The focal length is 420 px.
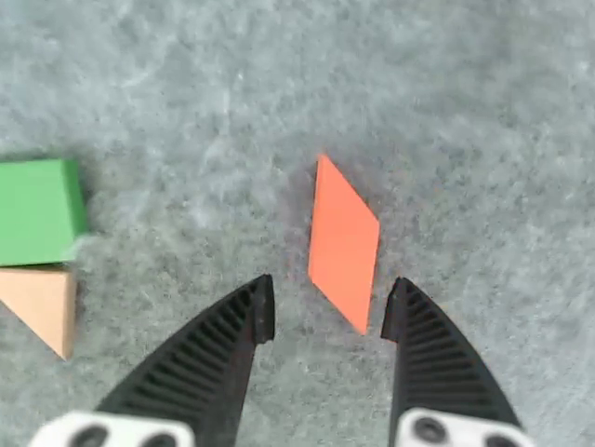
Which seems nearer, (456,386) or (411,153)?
(456,386)

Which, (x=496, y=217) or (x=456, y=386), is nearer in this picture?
(x=456, y=386)

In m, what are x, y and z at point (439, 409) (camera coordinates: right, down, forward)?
(0.028, 0.036, 0.081)

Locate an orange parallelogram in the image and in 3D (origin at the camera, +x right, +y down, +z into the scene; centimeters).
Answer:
(344, 245), at (2.0, 1.1, 16.7)

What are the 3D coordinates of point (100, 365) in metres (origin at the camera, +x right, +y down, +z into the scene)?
(-0.078, 0.060, 0.172)

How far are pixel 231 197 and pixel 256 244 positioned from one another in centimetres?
2.1

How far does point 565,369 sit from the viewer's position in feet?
0.679

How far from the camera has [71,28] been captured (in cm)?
14.2

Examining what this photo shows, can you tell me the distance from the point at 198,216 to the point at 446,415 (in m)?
0.114

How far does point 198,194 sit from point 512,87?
0.133 metres

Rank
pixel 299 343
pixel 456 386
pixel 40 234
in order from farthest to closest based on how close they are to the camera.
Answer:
pixel 299 343, pixel 40 234, pixel 456 386

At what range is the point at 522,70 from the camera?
0.558 ft

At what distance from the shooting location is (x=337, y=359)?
186mm

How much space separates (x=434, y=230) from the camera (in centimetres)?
18.0

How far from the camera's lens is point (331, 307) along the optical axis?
180 mm

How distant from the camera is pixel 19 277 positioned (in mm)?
148

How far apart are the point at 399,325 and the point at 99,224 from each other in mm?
114

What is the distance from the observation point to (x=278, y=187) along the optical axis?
0.165 m
